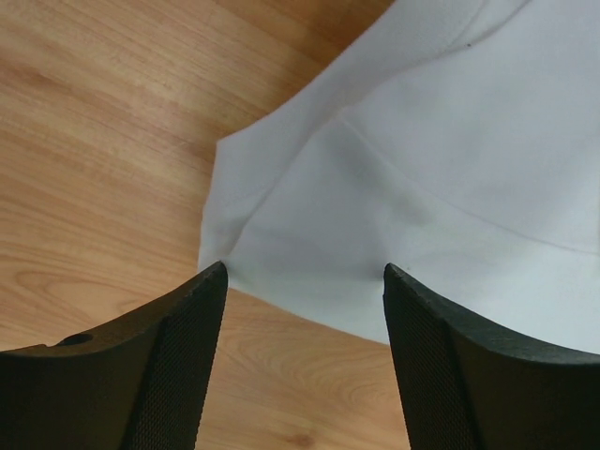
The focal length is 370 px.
**Question:** What's the distance from the claw tips to the white cloth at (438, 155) in centimetres? No need to be exact. Write numbers in words.
**Answer:** Seven centimetres

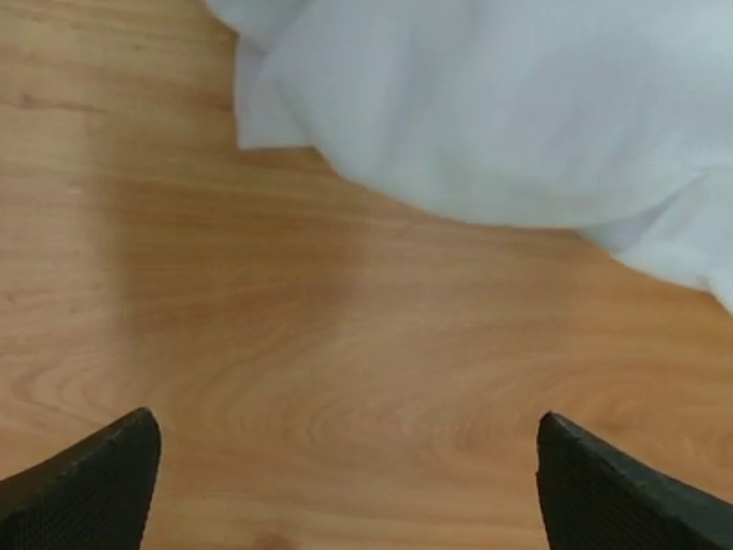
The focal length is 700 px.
**Question:** What's the distance from the claw tips to the white cloth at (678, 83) in centimetres? No need to be exact. Write numbers in words.
**Answer:** Thirteen centimetres

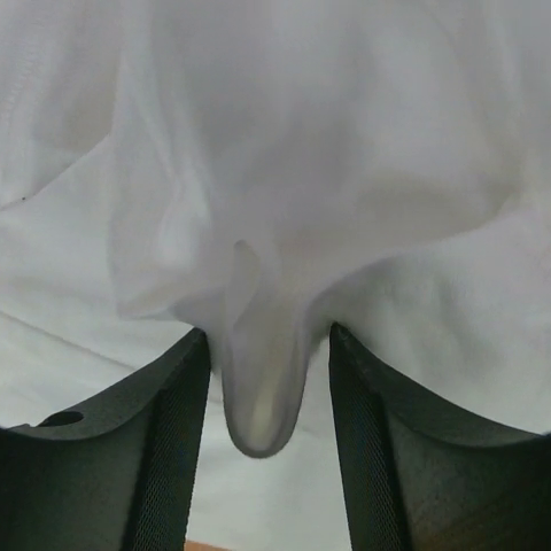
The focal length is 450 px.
**Question:** What's the distance from the claw tips to the white cloth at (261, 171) in centimetres? No need to be exact. Write numbers in words.
**Answer:** Five centimetres

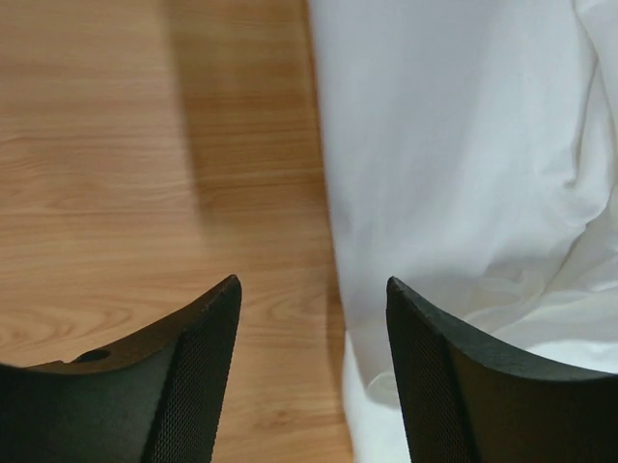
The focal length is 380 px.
**Question:** What's the distance from the claw tips to the white cloth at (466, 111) in centimetres? No need to be exact. Write numbers in words.
**Answer:** Ten centimetres

